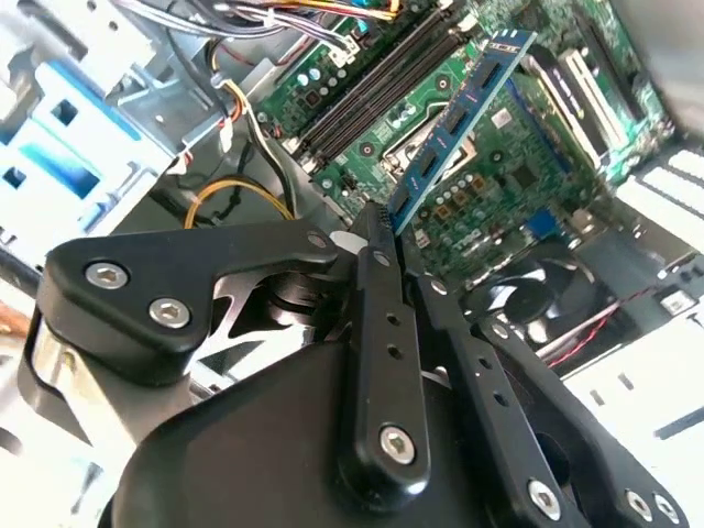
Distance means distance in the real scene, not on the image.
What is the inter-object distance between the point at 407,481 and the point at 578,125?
0.276 metres

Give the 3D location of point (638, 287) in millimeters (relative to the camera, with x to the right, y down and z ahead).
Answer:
(189, 18, 283)

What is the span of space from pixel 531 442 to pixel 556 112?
0.812 ft

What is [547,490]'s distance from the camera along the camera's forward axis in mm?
69

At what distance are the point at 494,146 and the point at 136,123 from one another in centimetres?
26.3

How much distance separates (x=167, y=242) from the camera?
9.0cm

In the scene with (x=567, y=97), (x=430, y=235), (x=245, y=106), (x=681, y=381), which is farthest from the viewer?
(x=681, y=381)

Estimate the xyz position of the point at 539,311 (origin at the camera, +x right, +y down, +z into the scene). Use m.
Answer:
(0.127, 0.034, 0.292)

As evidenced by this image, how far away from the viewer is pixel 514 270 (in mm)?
339

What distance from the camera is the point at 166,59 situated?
9.81 inches

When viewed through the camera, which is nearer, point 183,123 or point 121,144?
point 121,144

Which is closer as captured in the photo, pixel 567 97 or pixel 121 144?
pixel 121 144

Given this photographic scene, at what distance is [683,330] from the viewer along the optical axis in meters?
0.244

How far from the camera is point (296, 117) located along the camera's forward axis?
33.4cm

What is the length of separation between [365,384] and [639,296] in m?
0.262

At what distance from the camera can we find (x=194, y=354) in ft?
0.243

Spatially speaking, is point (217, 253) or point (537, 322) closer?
point (217, 253)

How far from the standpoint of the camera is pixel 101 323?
0.069 metres

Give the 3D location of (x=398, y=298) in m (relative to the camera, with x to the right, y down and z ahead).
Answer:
(0.012, 0.009, 0.107)

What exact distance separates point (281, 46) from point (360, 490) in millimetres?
327

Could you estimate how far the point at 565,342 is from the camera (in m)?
0.264

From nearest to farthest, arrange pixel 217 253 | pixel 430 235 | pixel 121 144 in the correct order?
1. pixel 217 253
2. pixel 121 144
3. pixel 430 235

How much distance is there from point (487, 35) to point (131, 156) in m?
0.254
